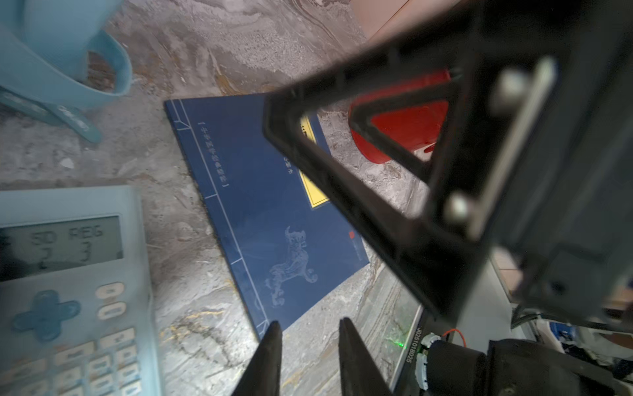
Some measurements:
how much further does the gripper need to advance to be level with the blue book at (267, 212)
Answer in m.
0.105m.
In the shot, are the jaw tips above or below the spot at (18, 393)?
Above.
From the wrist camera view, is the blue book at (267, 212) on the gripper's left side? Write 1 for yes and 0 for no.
1
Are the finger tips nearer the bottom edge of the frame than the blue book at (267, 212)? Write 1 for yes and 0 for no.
1.
